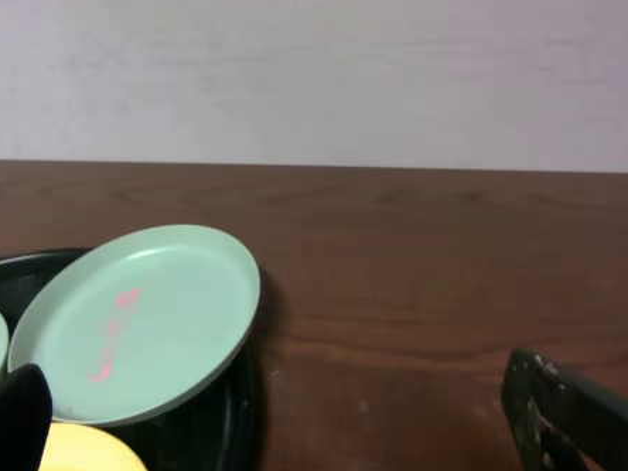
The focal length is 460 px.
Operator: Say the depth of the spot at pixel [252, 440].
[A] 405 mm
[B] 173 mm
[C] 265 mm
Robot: C
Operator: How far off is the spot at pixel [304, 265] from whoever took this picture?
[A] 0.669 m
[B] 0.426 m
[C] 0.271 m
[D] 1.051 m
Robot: B
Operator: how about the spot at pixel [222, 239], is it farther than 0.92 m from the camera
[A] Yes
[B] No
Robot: B
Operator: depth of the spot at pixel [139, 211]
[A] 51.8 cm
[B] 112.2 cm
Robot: A
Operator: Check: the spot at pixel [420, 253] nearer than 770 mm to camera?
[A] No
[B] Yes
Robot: B
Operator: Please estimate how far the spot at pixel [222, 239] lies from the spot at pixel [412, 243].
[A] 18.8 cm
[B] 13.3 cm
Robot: A
